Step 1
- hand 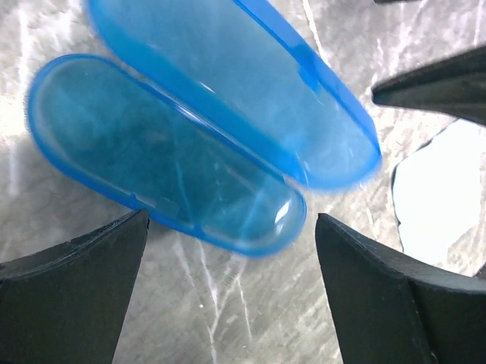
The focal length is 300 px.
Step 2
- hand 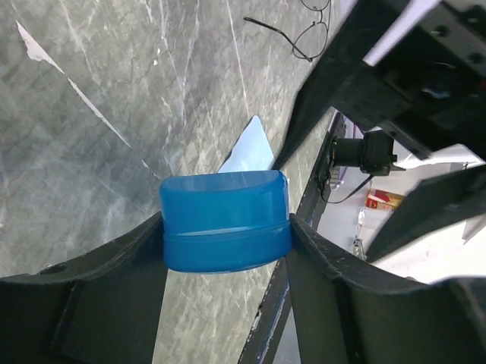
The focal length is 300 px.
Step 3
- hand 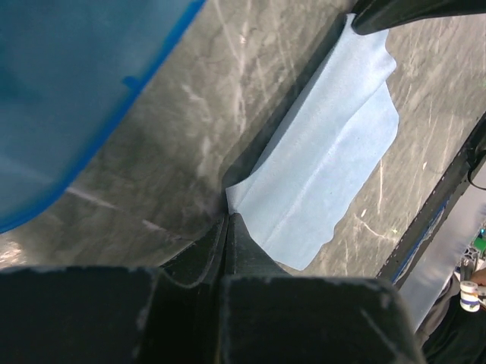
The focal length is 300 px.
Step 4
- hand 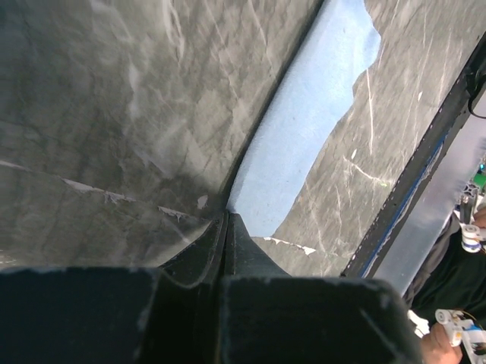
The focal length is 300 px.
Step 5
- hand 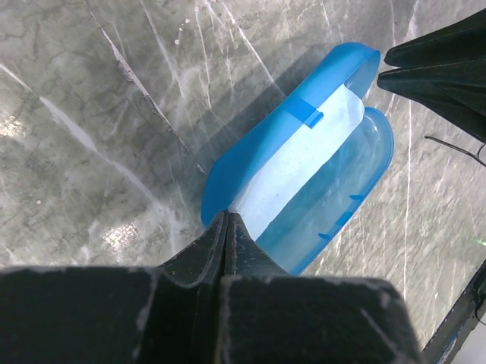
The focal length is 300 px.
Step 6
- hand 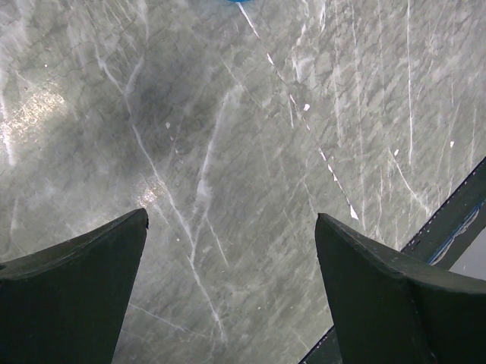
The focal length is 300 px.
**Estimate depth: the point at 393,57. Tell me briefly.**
I'd estimate 12.0 inches.

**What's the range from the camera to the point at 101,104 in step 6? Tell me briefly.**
About 7.9 inches from the camera.

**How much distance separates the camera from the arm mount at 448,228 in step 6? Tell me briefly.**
16.9 inches.

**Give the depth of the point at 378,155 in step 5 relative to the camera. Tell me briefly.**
9.3 inches, roughly.

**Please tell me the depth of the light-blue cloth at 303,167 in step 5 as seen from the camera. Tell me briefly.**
7.8 inches, roughly.

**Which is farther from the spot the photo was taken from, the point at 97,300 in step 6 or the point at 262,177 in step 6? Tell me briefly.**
That's the point at 262,177 in step 6.

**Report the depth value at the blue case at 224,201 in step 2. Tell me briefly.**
Depth: 4.0 inches.

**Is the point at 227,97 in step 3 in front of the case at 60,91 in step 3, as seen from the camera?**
no

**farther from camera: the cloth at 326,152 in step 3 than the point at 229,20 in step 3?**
yes

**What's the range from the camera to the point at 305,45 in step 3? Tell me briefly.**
The point at 305,45 in step 3 sits about 5.6 inches away.

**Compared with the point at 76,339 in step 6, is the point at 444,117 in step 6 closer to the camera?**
no

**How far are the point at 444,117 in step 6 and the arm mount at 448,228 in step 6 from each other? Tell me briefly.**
Close to 6.7 inches.

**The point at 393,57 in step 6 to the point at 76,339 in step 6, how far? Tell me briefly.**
13.7 inches

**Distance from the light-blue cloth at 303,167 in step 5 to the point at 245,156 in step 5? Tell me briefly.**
My estimate is 2.2 inches.

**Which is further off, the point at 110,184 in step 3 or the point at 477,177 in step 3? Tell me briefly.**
That's the point at 477,177 in step 3.

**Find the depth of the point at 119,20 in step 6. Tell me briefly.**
7.6 inches, roughly.

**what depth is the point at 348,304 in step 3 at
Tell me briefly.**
I'd say 1.3 inches.

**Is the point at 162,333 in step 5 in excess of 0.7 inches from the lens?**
yes

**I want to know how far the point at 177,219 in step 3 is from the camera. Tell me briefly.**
About 5.3 inches from the camera.

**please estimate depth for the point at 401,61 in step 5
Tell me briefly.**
The camera is 7.4 inches from the point at 401,61 in step 5.

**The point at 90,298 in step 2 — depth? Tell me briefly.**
The depth is 2.5 inches.

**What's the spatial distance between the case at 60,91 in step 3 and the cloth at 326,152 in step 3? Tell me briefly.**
Around 5.7 inches.

